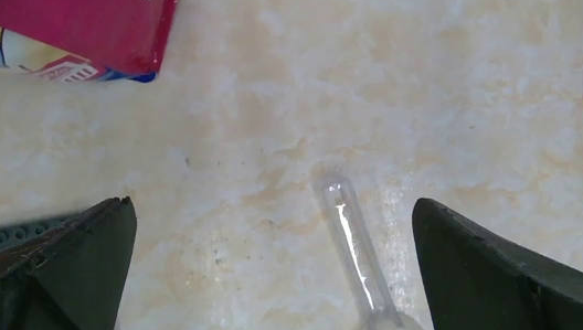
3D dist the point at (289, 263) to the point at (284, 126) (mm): 109
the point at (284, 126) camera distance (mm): 387
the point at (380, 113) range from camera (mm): 387
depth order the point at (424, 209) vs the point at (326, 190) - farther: point at (326, 190)
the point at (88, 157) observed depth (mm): 387
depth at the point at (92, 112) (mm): 388
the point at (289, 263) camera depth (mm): 383
